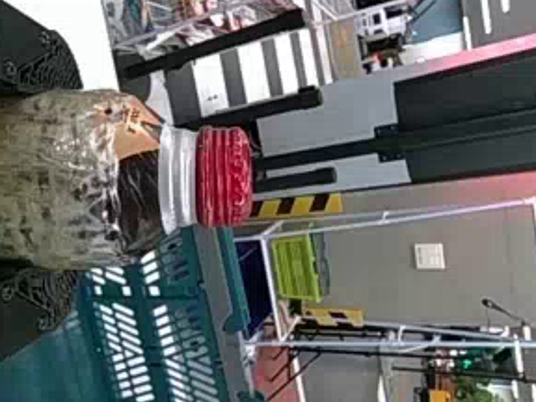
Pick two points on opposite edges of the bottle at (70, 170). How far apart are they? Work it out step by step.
True size ≈ 6.5 cm
Opposite edges: (70, 92), (70, 268)
Apparent size = 268 - 92 = 176 px
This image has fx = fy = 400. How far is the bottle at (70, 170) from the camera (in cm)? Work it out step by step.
Depth = focal length * true size / apparent size = 400 * 6.5 / 176 = 14.8 cm
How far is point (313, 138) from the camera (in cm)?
215.7
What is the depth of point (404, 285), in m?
2.026
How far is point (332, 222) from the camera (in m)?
2.156
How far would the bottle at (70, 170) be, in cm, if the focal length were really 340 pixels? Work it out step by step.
Depth = focal length * true size / apparent size = 340 * 6.5 / 176 = 12.6 cm
